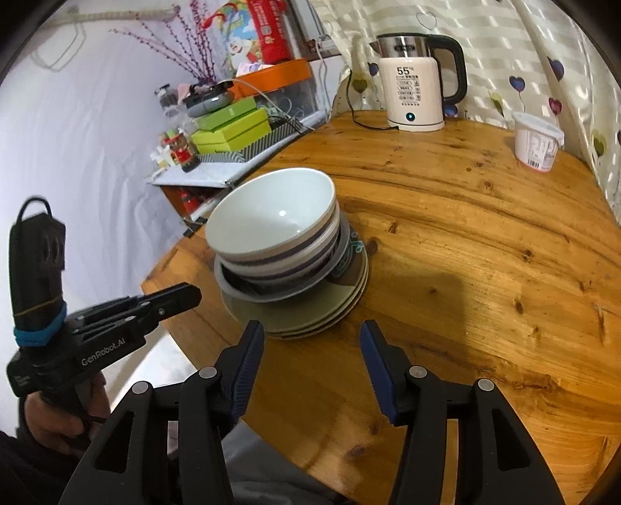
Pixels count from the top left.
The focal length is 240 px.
Not the pixel distance, the real one: how far is the spot at pixel (117, 180) from the spot at pixel (133, 336) (mm)? Use a full sentence.
Answer: Going straight from the spot at pixel (117, 180) to the spot at pixel (133, 336) covers 1107 mm.
From the camera, how far is the spot at pixel (117, 180) (mm)? Use a full sentence.
Answer: From where the picture was taken, the spot at pixel (117, 180) is about 774 mm away.
Estimate how far from the lens the spot at pixel (289, 428) is. Answer in mm. Use a full sentence.
Answer: From where the picture was taken, the spot at pixel (289, 428) is about 160 mm away.
Does the spot at pixel (133, 336) or the spot at pixel (268, 339) sit farther from the camera? Use a full sentence.
Answer: Between the spot at pixel (133, 336) and the spot at pixel (268, 339), the more distant from the lens is the spot at pixel (268, 339).
Which is farther away in this picture, the spot at pixel (135, 202) or the spot at pixel (346, 320)? Use a full sentence.
Answer: From the camera's viewpoint, the farther of the spot at pixel (135, 202) and the spot at pixel (346, 320) is the spot at pixel (135, 202).
What is the distance between the camera and the spot at pixel (330, 253) (mm)? Use a full sentence.
Answer: From the viewpoint of this photo, the spot at pixel (330, 253) is 181 mm away.
What's the 3D distance the spot at pixel (346, 320) to the spot at pixel (135, 202) (mm)? Use a full sentence.
Answer: The 3D distance between the spot at pixel (346, 320) and the spot at pixel (135, 202) comes to 1154 mm.
How far off is the spot at pixel (289, 428) from the spot at pixel (268, 339) (mm)? Use a full sentence.
Answer: The spot at pixel (289, 428) lies at a distance from the spot at pixel (268, 339) of about 89 mm.
